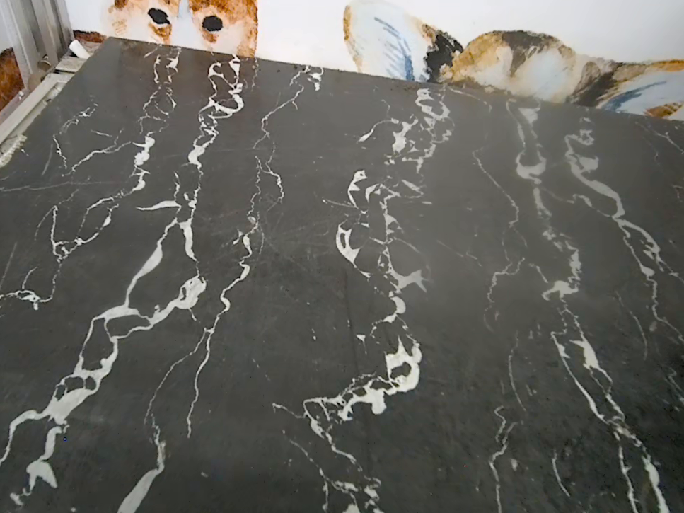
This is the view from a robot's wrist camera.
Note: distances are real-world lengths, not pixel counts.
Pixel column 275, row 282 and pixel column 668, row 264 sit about twenty-two centimetres from each other.
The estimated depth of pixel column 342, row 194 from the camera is twenty-nine centimetres.
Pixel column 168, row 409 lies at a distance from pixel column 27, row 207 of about fifteen centimetres.
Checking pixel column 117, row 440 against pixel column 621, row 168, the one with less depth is pixel column 117, row 440.
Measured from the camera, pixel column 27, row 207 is twenty-four centimetres away.
